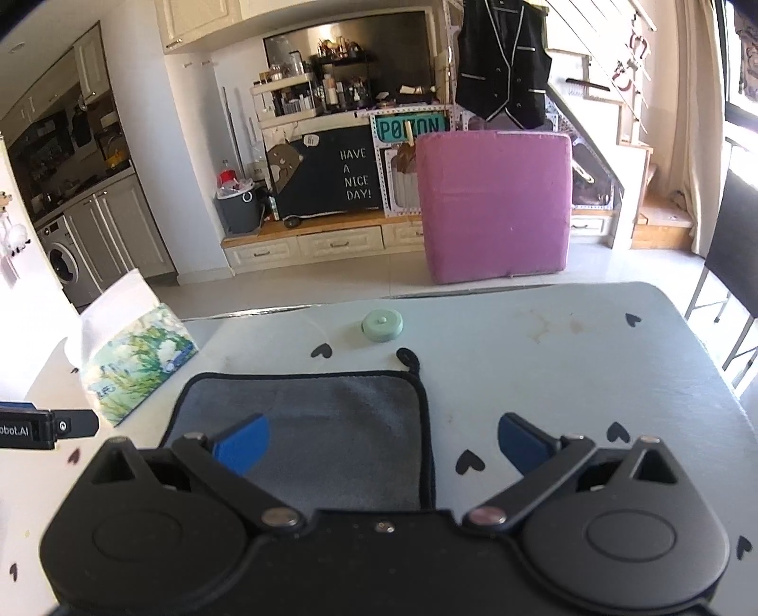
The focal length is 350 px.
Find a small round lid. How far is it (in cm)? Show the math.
Pixel: (383, 326)
Edge pixels: (361, 325), (402, 325)
Size in the image = 402 - 361 = 41 px
Actual size ≈ 5.2 cm
Depth = focal length · actual size / size in the image = 350 · 5.2 / 41 = 44.4 cm
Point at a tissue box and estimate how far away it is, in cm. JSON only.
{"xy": [135, 362], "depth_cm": 37.8}
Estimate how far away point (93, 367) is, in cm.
34.7
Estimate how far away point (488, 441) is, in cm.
31.7
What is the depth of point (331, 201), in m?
1.886
